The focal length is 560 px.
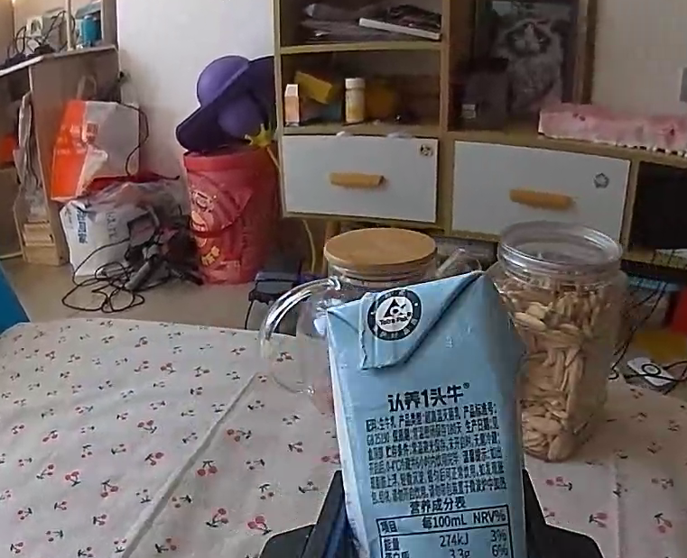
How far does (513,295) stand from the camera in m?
0.35

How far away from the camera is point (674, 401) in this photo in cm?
41.4

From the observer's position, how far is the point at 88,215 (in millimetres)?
1593

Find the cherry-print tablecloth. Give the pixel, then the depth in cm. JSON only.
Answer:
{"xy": [37, 479], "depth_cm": 36.7}

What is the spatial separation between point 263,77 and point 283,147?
0.635ft

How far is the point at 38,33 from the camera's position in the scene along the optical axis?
1.80 metres

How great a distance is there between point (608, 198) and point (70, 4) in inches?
74.96

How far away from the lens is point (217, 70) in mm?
1337

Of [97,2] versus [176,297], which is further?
[97,2]

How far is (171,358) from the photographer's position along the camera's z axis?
1.686 feet

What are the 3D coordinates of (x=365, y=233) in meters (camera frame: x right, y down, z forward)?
(0.017, -0.036, 0.445)

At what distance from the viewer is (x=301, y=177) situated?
1277 mm

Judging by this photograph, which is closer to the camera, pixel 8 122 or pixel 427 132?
pixel 427 132

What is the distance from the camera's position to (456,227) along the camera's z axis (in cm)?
118.4

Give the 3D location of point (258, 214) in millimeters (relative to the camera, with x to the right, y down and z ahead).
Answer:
(-221, -170, 1433)

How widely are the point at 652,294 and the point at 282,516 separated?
3.483ft

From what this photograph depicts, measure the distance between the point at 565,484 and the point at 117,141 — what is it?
1.68 metres

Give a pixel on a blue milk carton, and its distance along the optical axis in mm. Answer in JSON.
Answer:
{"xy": [443, 524], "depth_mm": 85}
